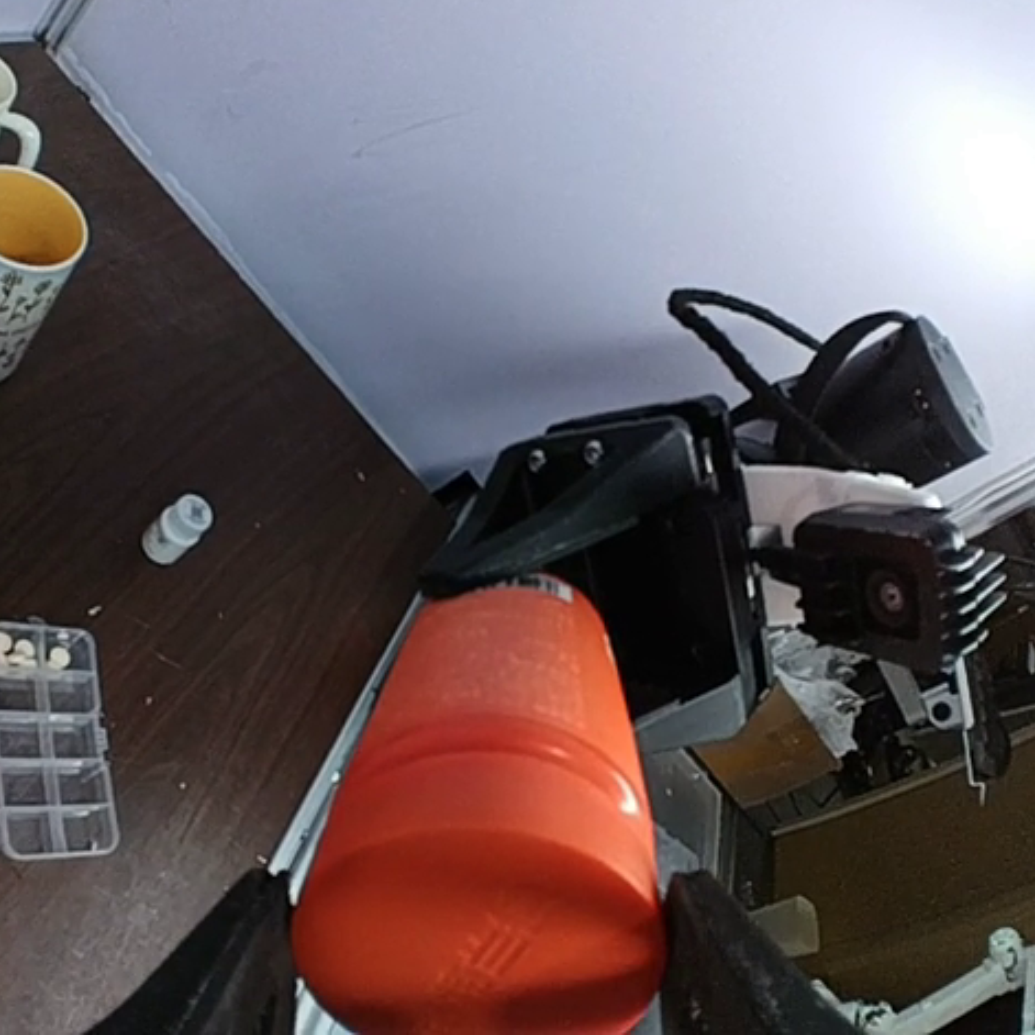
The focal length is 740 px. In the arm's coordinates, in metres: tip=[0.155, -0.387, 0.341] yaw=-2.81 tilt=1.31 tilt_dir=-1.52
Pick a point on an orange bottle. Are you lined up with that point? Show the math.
Orange bottle: pixel (482, 897)
Going straight down, the gripper lands at: (478, 913)
Gap right in the picture ≈ -0.010 m
Gap up in the picture ≈ -0.002 m
Picture right, in the arm's axes = (cos(yaw), sin(yaw)) = (cos(-2.81), sin(-2.81)) = (-0.946, -0.326)
Picture up, in the arm's axes = (-sin(yaw), cos(yaw)) = (0.326, -0.946)
Move = gap right * picture right + gap up * picture up = -0.010 * (-0.946, -0.326) + (-0.002) * (0.326, -0.946) = (0.009, 0.005) m
Target = tip + move = (0.155, -0.387) + (0.009, 0.005) = (0.164, -0.382) m
Length of the move = sqrt(0.009^2 + 0.005^2) = 0.010 m
Lined up (within 0.02 m)? 0.010 < 0.02, so yes
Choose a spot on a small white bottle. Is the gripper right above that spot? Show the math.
Small white bottle: pixel (183, 519)
Going straight down, the gripper lands at: (478, 913)
Gap right in the picture ≈ 0.018 m (as if seen from straight overhead; perspective puts the point's pixel left of the landing spot)
Gap up in the picture ≈ 0.278 m
Picture right, in the arm's axes = (cos(yaw), sin(yaw)) = (cos(-2.81), sin(-2.81)) = (-0.946, -0.326)
Picture up, in the arm's axes = (-sin(yaw), cos(yaw)) = (0.326, -0.946)
Move = gap right * picture right + gap up * picture up = 0.018 * (-0.946, -0.326) + 0.278 * (0.326, -0.946) = (0.074, -0.269) m
Target = tip + move = (0.155, -0.387) + (0.074, -0.269) = (0.229, -0.656) m
Length of the move = sqrt(0.074^2 + (-0.269)^2) = 0.279 m
Lined up (within 0.02 m)? 0.279 >= 0.02, so no
